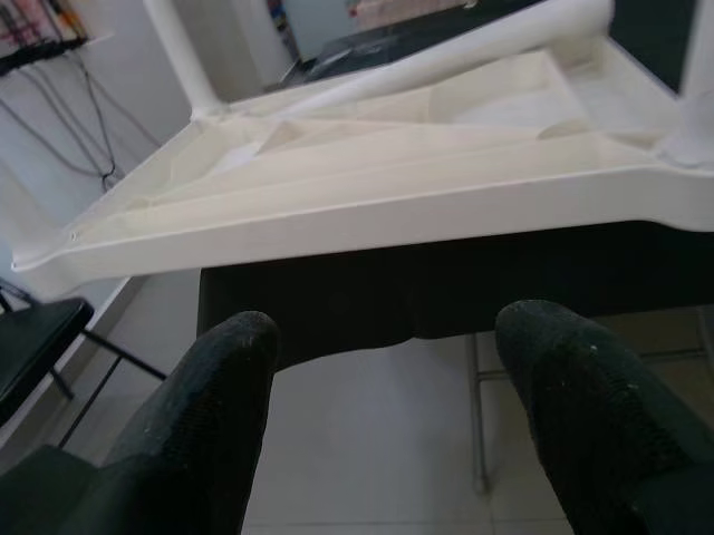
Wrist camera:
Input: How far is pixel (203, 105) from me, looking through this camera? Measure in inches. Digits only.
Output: 22.1
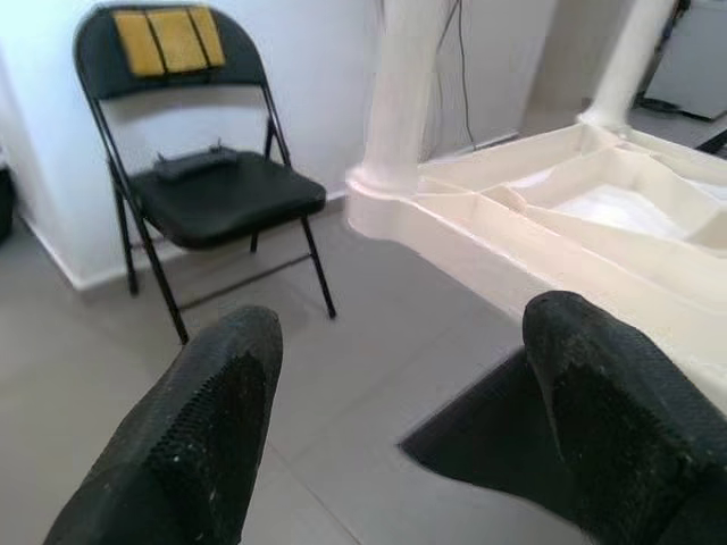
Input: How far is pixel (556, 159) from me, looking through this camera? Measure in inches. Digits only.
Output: 19.0
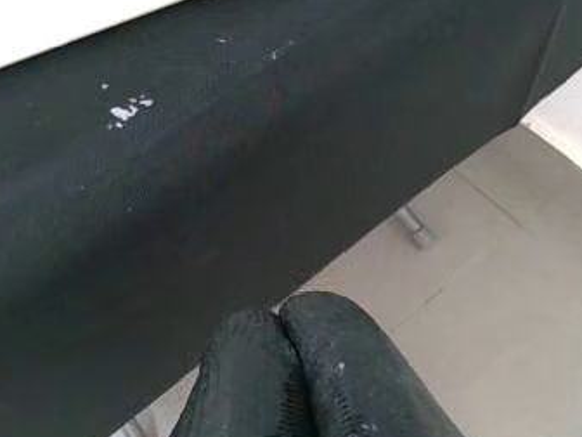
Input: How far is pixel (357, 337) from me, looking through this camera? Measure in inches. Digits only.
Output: 3.3
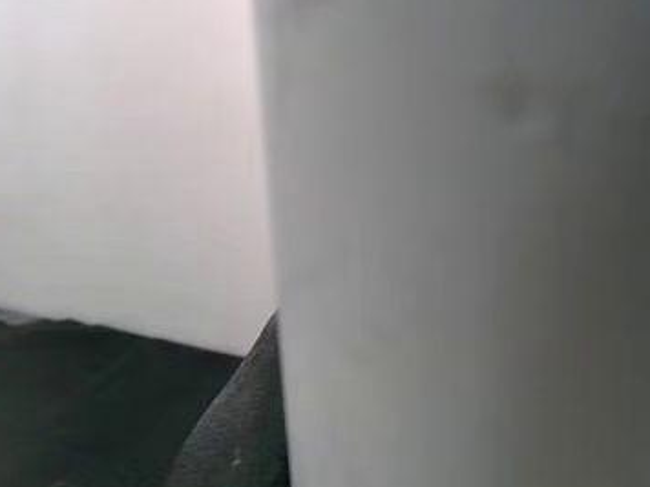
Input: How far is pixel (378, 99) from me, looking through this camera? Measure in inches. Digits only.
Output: 3.8
